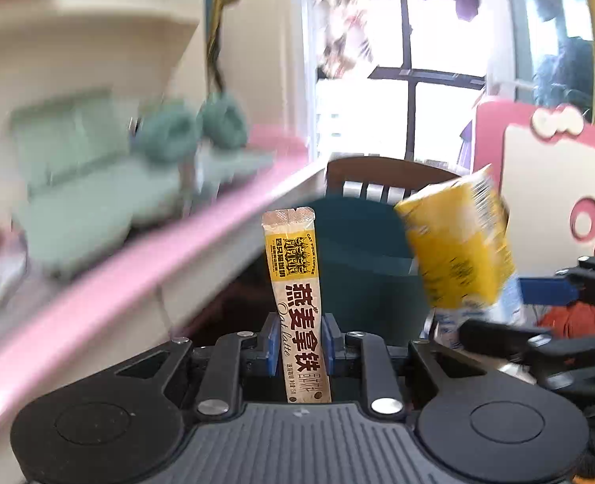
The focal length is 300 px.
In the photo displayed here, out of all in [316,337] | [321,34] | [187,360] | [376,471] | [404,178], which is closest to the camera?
[376,471]

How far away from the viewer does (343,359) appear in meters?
0.09

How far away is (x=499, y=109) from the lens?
19.52 inches

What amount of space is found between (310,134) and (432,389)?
34.29 inches

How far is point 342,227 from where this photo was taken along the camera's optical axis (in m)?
0.49

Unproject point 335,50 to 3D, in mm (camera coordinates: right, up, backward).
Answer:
(233, 1210, -1588)

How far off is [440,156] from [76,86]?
2.30 meters

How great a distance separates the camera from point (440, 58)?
5.544 feet

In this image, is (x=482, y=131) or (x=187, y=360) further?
(x=482, y=131)

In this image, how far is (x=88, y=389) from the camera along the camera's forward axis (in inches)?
2.14

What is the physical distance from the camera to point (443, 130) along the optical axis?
1950 millimetres

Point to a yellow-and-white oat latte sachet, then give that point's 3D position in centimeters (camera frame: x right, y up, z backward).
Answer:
(298, 298), at (0.0, -2.4, -12.3)

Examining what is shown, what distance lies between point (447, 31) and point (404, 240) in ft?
6.95

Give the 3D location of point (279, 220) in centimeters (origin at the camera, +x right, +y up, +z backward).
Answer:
(-0.7, 0.9, -12.2)

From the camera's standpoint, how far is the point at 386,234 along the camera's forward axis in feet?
1.53

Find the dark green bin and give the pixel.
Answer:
(363,262)

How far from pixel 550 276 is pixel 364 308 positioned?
0.59m

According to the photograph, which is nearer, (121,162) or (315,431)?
(315,431)

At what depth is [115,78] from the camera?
630 millimetres
